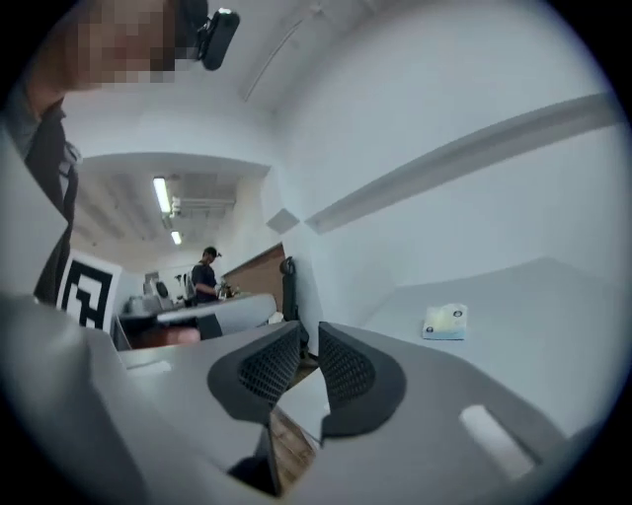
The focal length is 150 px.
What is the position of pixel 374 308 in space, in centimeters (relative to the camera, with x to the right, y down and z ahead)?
(51.5, 50.2, 115.6)

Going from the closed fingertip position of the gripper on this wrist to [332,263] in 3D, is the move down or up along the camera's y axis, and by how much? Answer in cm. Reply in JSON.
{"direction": "down", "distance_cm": 9.4}

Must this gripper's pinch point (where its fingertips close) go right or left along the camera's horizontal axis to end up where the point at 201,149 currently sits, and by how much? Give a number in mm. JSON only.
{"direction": "left", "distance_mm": 998}

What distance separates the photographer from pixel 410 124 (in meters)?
0.64

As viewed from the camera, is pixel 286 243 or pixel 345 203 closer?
pixel 345 203

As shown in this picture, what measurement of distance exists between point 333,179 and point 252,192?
185.8cm

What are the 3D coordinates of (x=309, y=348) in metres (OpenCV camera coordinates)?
(-0.047, 1.136, 1.507)

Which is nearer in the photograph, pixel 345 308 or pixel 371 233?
pixel 371 233

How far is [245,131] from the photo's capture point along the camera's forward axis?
1.32 metres

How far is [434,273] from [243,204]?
3154 millimetres

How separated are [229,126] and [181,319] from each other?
194.2 cm

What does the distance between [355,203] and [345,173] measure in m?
0.27

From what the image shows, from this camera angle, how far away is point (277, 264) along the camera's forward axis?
7.459 feet

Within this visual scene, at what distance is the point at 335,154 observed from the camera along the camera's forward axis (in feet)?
3.54

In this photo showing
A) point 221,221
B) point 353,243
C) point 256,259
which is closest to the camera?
point 353,243

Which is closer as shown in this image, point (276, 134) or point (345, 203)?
point (345, 203)

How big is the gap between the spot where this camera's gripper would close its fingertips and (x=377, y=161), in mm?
1059

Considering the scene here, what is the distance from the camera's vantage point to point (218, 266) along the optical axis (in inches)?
212.52

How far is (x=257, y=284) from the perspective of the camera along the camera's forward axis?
296.5 cm

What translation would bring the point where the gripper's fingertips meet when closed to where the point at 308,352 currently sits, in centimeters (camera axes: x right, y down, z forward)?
(-5.3, 116.1, 142.7)

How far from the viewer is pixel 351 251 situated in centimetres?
128.4

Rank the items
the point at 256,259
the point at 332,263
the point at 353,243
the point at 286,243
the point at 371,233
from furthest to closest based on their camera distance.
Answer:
the point at 256,259 → the point at 286,243 → the point at 332,263 → the point at 353,243 → the point at 371,233

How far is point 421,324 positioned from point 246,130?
7.186ft

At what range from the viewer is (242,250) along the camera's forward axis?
3041 millimetres

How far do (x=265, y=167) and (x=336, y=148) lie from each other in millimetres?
795

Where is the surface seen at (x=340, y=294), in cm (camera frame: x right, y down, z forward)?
(25.9, 44.7, 141.1)

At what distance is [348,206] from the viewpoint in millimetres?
1247
